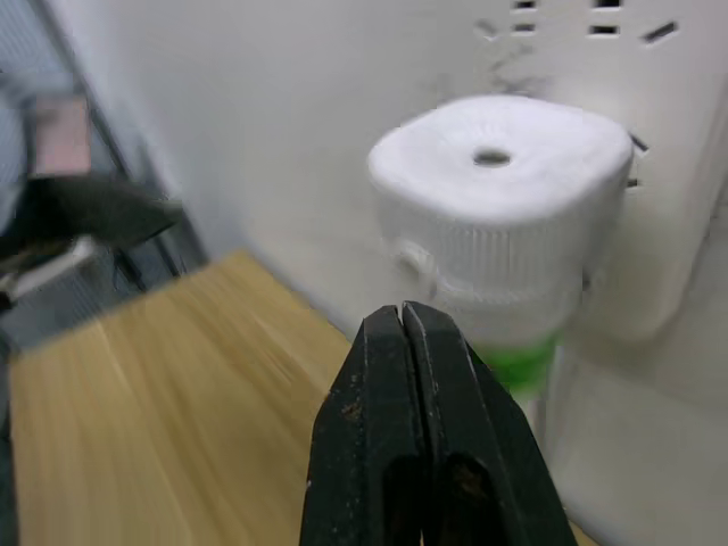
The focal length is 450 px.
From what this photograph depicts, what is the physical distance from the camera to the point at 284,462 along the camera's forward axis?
1.071ft

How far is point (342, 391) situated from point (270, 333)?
395mm

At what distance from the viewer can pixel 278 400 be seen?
37.7cm

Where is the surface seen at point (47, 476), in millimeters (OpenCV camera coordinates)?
(-268, 170, 366)

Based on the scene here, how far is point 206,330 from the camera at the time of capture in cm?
48.2

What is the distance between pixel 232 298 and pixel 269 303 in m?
0.056

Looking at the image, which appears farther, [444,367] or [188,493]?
[188,493]

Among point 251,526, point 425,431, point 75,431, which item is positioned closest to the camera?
point 425,431

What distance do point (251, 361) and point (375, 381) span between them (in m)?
0.379

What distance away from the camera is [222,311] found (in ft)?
1.659

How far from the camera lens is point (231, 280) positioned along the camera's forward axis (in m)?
0.559

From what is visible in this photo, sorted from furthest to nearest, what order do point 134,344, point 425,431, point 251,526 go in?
point 134,344 > point 251,526 > point 425,431

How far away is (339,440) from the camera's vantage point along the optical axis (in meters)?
0.064

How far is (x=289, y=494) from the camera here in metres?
0.306

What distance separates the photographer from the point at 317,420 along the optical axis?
6.8cm

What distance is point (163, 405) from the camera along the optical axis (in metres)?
0.404

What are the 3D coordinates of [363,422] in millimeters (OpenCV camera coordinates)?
(0, 22, 64)

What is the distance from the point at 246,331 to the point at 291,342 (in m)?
0.062

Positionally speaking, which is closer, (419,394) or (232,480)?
(419,394)

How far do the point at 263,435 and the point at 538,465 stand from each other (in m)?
0.325

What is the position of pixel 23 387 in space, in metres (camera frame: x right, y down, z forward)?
(-0.371, 0.123, 0.471)

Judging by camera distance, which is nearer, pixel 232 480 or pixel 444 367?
pixel 444 367
